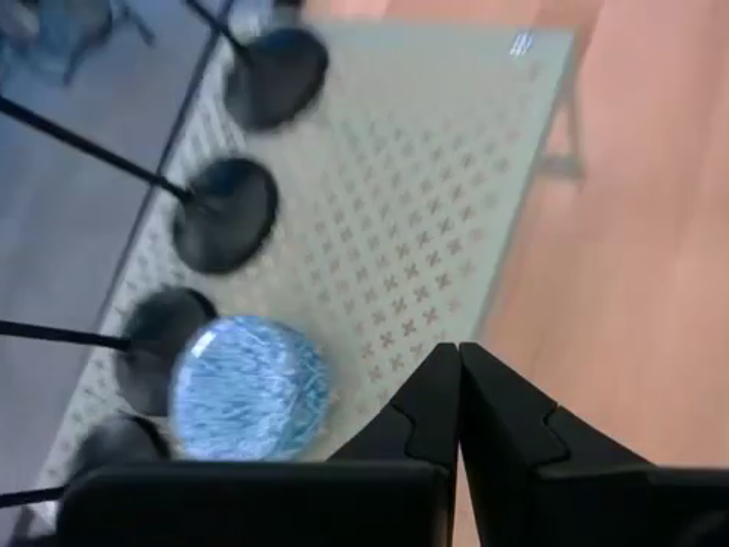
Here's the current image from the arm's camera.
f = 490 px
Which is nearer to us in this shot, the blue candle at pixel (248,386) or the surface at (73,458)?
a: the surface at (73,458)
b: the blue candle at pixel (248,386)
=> b
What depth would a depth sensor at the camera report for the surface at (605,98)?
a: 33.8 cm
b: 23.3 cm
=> a
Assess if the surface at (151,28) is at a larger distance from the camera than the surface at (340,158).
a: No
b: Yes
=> b
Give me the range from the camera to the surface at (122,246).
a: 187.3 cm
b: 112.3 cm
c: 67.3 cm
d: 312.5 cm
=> a
